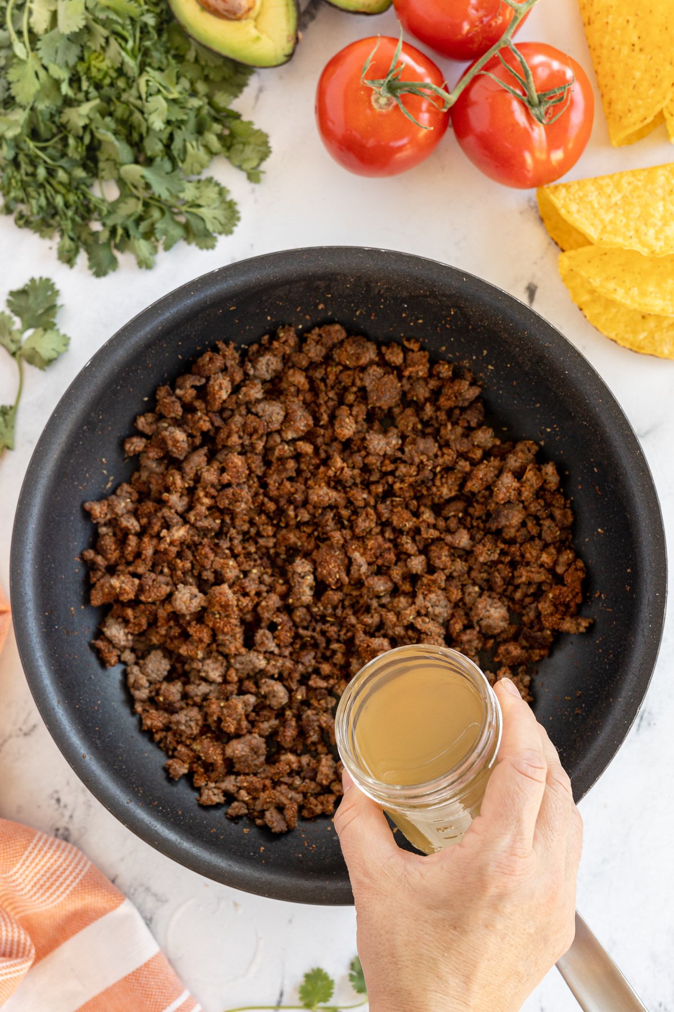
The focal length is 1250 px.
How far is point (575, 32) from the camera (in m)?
0.671
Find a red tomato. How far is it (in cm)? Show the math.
Pixel: (514, 123)
Endpoints: (474, 163), (582, 69)
Size in pixels = sqrt((582 - 474)^2 + (163 - 69)^2) = 143 px
Physical size: about 7.2 cm
Depth = focal length * physical size / size in pixels = 1250 * 7.2 / 143 = 62.9 cm
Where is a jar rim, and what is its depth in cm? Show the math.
Pixel: (446, 777)
Endpoints: (341, 757), (498, 708)
Size in pixels = sqrt((498 - 341)^2 + (757 - 708)^2) = 164 px
Physical size: about 6.7 cm
Depth = focal length * physical size / size in pixels = 1250 * 6.7 / 164 = 51.1 cm
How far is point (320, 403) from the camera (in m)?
0.670
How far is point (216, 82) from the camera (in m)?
0.662
